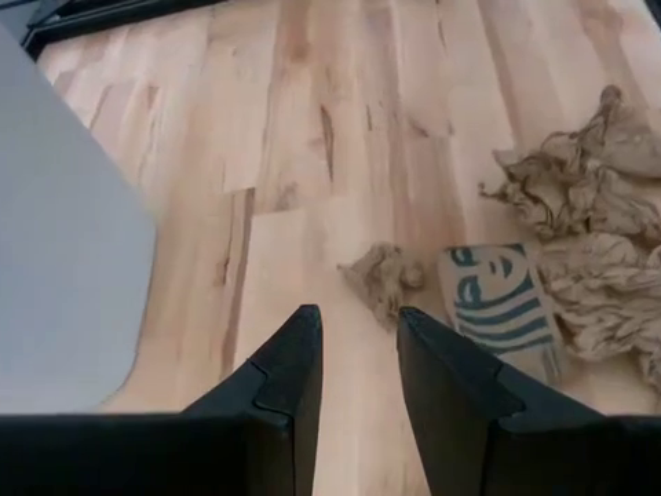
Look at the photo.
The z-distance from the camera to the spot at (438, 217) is 14 inches.
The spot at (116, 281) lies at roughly 13 inches from the camera.
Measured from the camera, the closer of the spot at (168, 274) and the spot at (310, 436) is the spot at (310, 436).
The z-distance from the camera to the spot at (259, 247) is 15 inches.
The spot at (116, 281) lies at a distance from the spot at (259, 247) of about 4 inches.
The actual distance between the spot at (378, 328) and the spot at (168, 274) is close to 7 inches.
